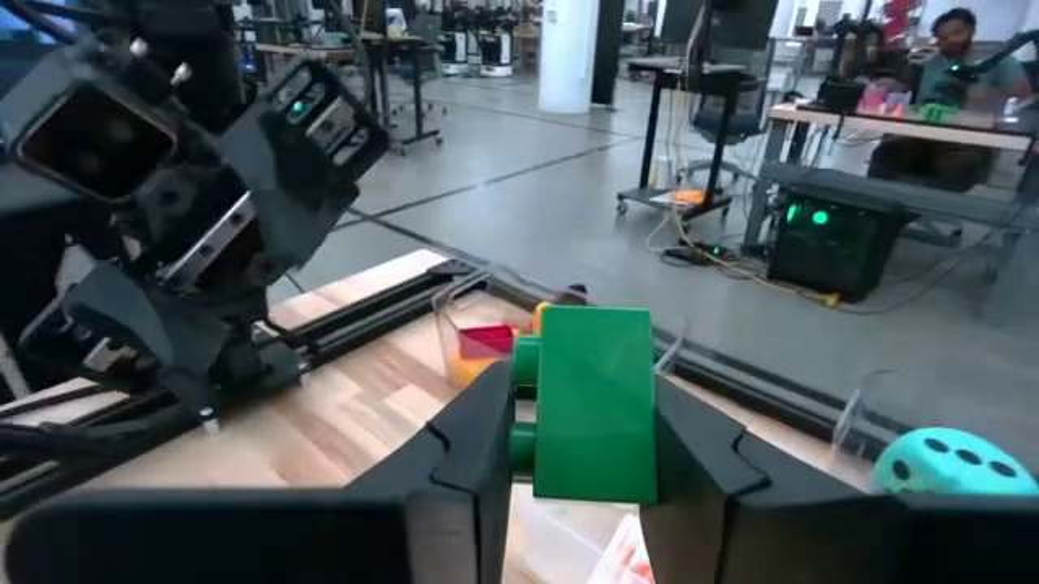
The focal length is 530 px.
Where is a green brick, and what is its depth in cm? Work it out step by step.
Pixel: (593, 403)
Opposite edges: (583, 305), (583, 500)
Size in pixels = 500 - 305 = 195 px
Real size: about 3.2 cm
Distance = focal length * real size / size in pixels = 530 * 3.2 / 195 = 8.7 cm
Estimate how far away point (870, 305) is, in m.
2.70
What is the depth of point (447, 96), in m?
6.27
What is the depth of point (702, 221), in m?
3.64
